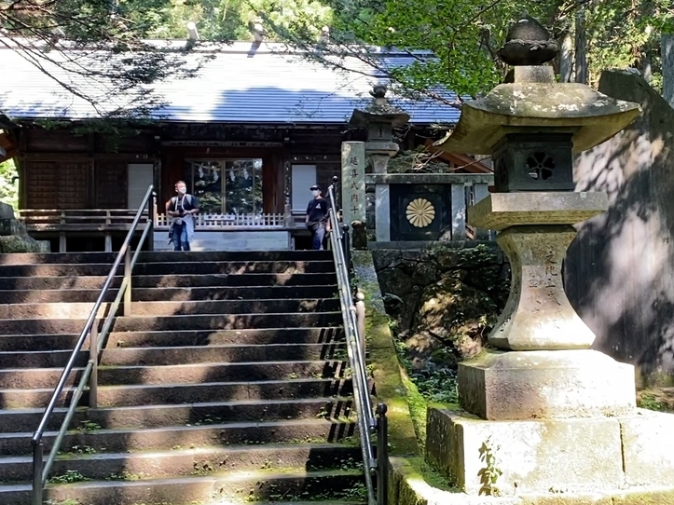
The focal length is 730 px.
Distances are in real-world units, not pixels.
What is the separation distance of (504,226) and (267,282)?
14.9 feet

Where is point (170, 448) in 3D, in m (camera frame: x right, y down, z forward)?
(-1.30, 1.54, 5.87)

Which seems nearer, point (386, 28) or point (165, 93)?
point (386, 28)

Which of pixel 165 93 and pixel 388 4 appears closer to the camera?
pixel 388 4

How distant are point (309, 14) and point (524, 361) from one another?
1450cm

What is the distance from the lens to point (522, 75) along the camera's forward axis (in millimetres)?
4129

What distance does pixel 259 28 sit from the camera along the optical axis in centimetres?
2180

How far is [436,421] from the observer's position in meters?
4.41

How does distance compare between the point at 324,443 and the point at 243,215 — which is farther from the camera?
the point at 243,215

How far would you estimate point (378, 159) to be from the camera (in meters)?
9.88

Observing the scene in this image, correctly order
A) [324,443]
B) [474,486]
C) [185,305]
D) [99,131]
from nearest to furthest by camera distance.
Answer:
[474,486], [324,443], [185,305], [99,131]

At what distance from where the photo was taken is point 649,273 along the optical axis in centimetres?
662

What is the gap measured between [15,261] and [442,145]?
6244 millimetres

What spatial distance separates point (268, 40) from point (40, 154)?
773cm

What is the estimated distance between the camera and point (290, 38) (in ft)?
46.3

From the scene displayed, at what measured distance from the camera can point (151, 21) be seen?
1229 cm

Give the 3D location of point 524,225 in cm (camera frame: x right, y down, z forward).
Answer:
(108, -16, 413)

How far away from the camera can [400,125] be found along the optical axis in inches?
404

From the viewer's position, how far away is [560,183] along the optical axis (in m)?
4.13

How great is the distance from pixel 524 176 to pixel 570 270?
2.89 m

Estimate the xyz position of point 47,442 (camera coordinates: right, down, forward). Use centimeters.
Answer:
(-220, 145, 579)

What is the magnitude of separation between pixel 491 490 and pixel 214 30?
2743 centimetres

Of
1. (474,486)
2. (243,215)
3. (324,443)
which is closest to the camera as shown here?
(474,486)
